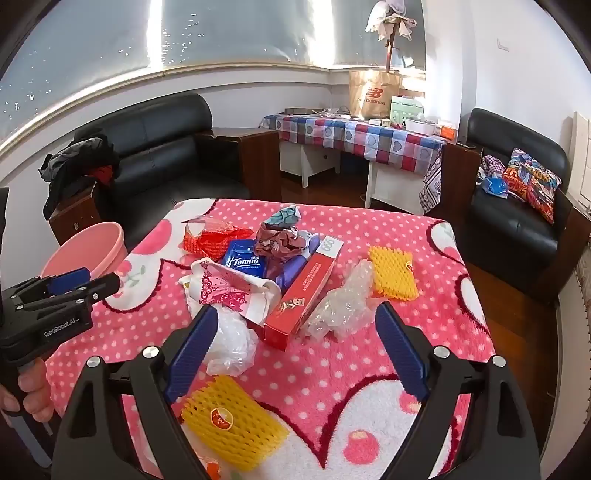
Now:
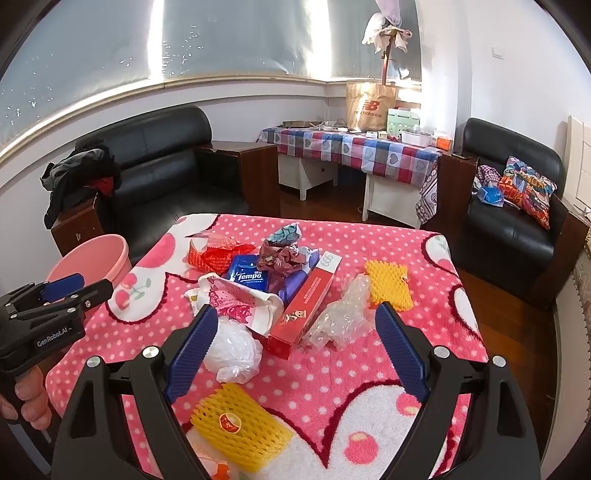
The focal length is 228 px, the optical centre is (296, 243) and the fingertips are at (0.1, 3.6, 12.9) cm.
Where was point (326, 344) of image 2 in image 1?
[325, 335]
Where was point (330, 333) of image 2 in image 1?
[330, 323]
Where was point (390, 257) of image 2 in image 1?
[395, 243]
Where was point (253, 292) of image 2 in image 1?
[248, 278]
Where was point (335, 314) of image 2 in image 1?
[335, 302]
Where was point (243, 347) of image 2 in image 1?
[235, 337]
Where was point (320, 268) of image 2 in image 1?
[321, 253]
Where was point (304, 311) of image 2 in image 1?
[302, 298]
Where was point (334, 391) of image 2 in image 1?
[334, 385]
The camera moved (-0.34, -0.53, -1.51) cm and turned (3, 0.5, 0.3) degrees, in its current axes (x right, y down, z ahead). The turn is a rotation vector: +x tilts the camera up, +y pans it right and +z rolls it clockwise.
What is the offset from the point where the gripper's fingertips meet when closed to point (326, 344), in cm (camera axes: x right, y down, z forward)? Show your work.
Match in image 1: (325, 335)
Lens distortion: small
Without the rotation = (325, 335) rotated by (-3, -0.5, -0.3) degrees = (324, 349)
Disparity in y = 349 - 344 = 5 px, too small to triangulate
Estimated depth ≈ 22.1 cm
Right of the camera ≈ 3.1 cm
Down from the camera ≈ 10.6 cm
From the fingertips = (right, down, depth) - fingertips = (3.1, 10.6, 22.1) - (0.1, 3.6, 12.9) = (3.0, 7.0, 9.2) cm
Between the fingers? no
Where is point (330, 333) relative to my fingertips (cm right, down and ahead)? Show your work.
Match in image 1: (330, 323)
Lens distortion: small
Without the rotation = (330, 323) rotated by (-3, -0.5, -0.3) degrees = (329, 336)
Disparity in y = 336 - 333 = 3 px, too small to triangulate
Estimated depth ≈ 19.3 cm
Right of the camera ≈ 3.0 cm
Down from the camera ≈ 8.1 cm
From the fingertips = (right, down, depth) - fingertips = (3.0, 8.1, 19.3) - (0.1, 3.6, 12.9) = (2.9, 4.5, 6.4) cm
Between the fingers? no
